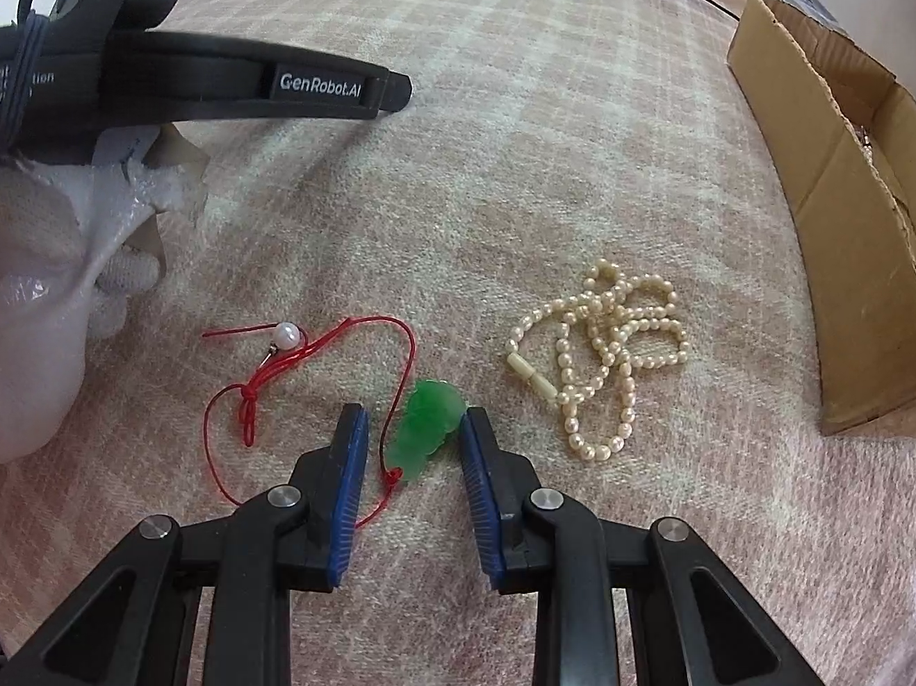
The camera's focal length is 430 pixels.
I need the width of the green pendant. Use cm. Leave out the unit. 1.5
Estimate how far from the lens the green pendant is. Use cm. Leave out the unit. 11.5
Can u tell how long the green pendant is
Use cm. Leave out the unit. 2.8
